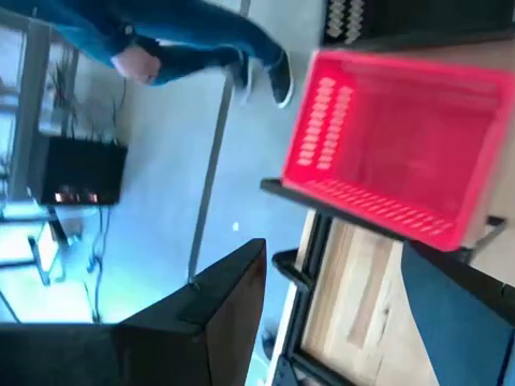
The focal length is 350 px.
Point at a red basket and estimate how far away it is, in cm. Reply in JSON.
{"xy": [403, 121], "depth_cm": 29.6}
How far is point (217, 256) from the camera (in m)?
1.97
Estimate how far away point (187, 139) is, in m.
2.17
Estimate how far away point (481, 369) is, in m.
0.07
